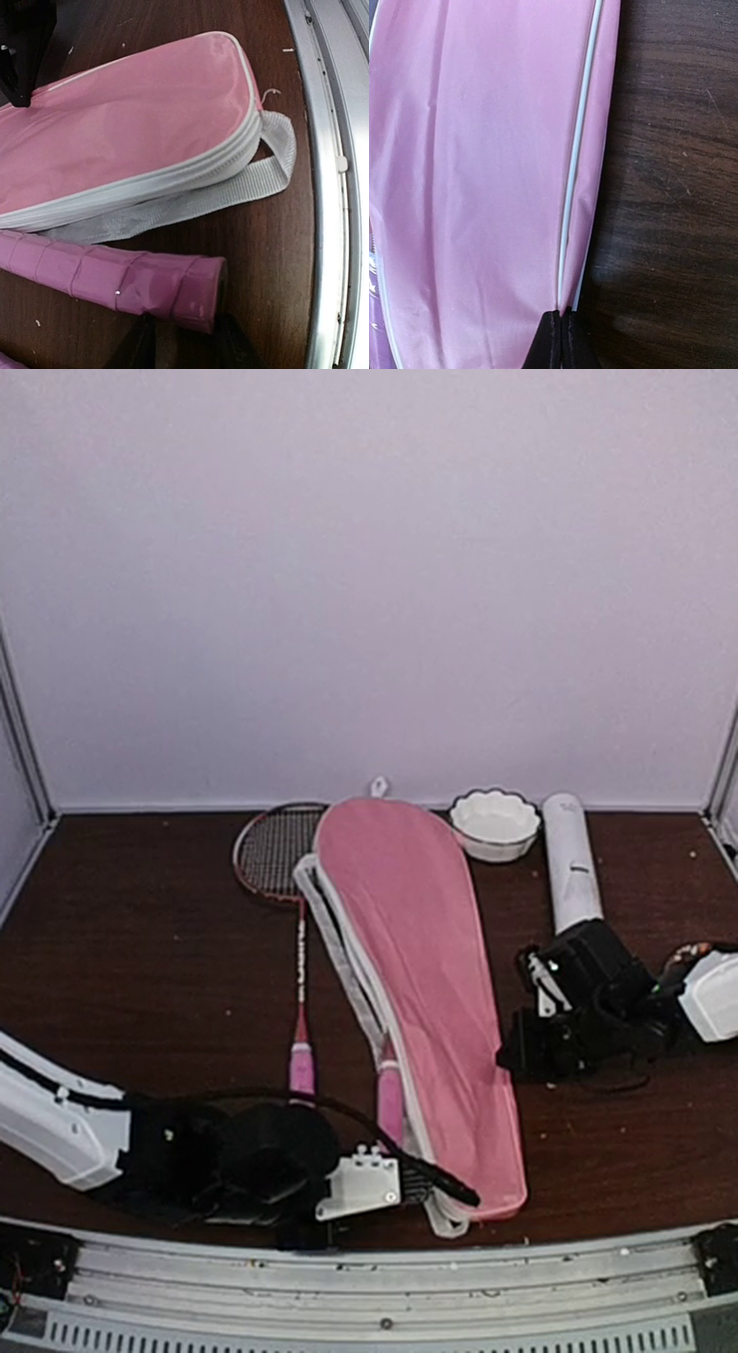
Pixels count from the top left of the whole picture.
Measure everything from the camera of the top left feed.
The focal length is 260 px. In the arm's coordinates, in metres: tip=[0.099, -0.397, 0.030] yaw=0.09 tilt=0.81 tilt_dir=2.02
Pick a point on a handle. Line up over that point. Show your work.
Handle: pixel (99, 273)
Going straight down, the gripper lands at: (185, 326)
Error right in the image ≈ -0.034 m
Error up in the image ≈ 0.021 m
Image right, in the arm's axes = (cos(yaw), sin(yaw)) = (cos(0.09), sin(0.09)) = (0.996, 0.090)
Image up, in the arm's axes = (-sin(yaw), cos(yaw)) = (-0.090, 0.996)
Move = error right · image right + error up · image up = -0.034 · (0.996, 0.090) + 0.021 · (-0.090, 0.996) = (-0.036, 0.018) m
Goal = tip + move = (0.099, -0.397) + (-0.036, 0.018) = (0.063, -0.379) m
Length of the move = √((-0.036)² + 0.018²) = 0.040 m
Lined up to begin with (within 0.02 m)? 0.040 ≥ 0.02, so no
